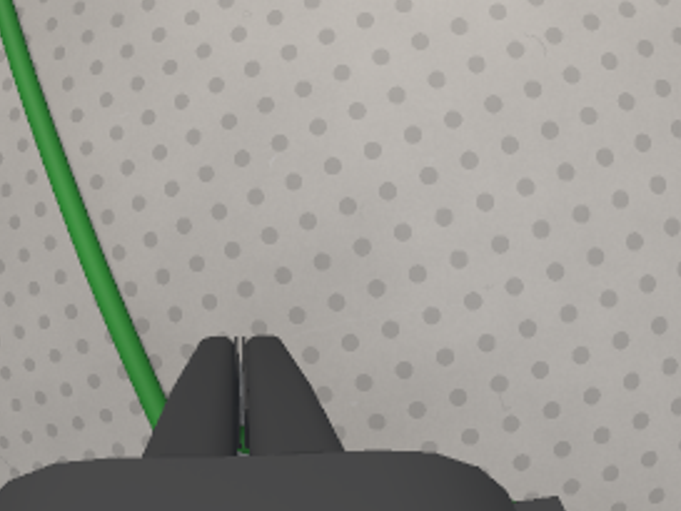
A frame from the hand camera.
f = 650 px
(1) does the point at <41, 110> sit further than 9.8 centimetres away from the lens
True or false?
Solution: true
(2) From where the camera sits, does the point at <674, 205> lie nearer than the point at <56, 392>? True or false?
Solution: true
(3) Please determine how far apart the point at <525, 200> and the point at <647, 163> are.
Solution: roughly 2.5 centimetres
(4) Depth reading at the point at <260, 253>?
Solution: The point at <260, 253> sits about 12.7 centimetres away.
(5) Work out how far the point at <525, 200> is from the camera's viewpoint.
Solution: The camera is 11.8 centimetres from the point at <525, 200>.
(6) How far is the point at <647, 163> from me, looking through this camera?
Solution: I'd say 11.3 centimetres.
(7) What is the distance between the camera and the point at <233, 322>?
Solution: The camera is 12.9 centimetres from the point at <233, 322>.
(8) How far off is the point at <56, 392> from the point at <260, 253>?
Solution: About 6.0 centimetres apart.
